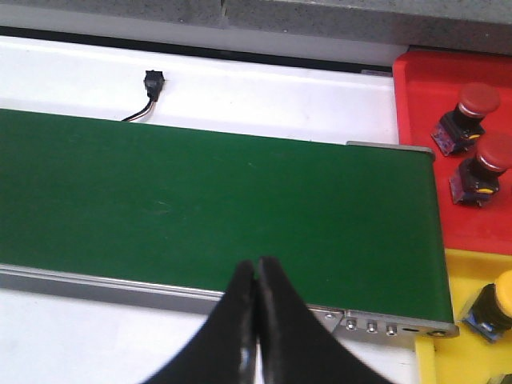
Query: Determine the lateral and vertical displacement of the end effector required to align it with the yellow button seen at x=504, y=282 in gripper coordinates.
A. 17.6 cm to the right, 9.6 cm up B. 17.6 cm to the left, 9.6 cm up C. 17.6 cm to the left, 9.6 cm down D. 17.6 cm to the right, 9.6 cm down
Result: D.
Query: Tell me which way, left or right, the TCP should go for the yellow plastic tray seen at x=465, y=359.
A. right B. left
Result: A.
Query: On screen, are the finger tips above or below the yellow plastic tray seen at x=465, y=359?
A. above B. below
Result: A.
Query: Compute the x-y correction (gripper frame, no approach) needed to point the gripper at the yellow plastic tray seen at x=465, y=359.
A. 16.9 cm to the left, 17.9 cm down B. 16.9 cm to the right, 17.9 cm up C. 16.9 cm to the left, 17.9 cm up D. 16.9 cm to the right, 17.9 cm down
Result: D.
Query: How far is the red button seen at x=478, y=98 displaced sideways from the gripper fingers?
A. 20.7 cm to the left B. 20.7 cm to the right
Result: B.
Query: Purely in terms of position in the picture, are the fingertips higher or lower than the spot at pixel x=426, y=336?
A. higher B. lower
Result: A.
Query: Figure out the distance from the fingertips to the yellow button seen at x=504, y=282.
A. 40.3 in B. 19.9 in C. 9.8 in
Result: C.
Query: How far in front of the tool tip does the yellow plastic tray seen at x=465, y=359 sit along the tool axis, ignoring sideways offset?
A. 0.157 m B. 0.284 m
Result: A.
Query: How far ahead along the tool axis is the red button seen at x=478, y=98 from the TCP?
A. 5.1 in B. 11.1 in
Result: B.
